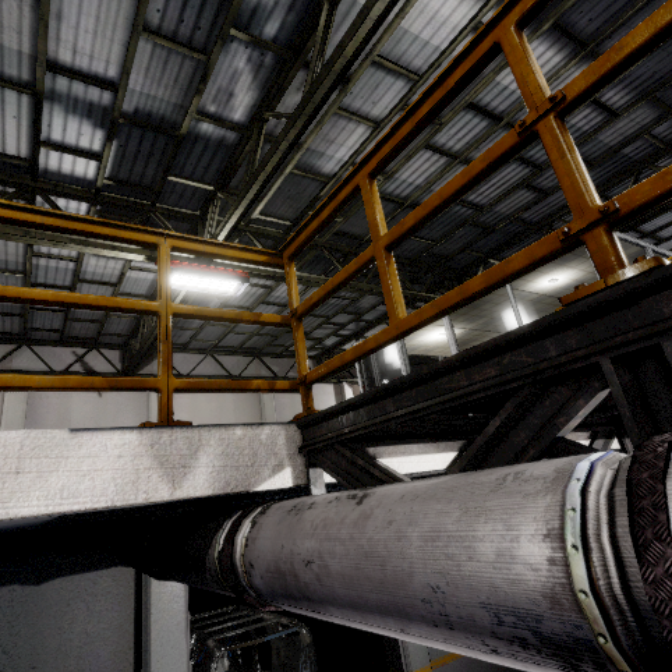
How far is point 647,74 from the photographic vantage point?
7.29 metres

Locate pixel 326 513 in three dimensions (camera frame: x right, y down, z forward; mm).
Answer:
(-44, 696, 1787)

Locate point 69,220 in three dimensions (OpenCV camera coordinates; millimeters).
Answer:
(-1652, -712, 2602)

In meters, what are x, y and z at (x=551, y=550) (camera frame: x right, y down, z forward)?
(0.46, 0.46, 1.02)

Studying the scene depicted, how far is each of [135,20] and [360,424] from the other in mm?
5420

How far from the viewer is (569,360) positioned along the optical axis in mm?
1554

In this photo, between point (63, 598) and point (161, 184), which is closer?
point (63, 598)

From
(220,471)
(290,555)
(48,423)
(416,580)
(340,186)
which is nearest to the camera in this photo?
(416,580)

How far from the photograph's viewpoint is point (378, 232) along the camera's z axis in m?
2.51

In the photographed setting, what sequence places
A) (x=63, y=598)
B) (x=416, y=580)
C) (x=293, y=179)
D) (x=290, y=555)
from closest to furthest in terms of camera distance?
(x=416, y=580), (x=290, y=555), (x=63, y=598), (x=293, y=179)

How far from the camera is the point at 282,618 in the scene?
810 cm

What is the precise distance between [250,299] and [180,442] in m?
10.3

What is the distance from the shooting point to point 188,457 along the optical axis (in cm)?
249

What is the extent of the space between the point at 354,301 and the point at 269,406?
17.7 feet

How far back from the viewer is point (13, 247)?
850 centimetres

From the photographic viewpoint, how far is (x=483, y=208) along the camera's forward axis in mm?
10068

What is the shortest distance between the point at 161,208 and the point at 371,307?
7915mm

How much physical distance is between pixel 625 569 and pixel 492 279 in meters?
1.20

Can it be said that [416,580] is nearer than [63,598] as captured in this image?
Yes

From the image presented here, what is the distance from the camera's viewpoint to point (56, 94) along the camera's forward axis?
5.62 meters

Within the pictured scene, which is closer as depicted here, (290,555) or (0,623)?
(290,555)

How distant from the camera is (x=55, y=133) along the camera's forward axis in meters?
6.19

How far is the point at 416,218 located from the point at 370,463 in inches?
50.6
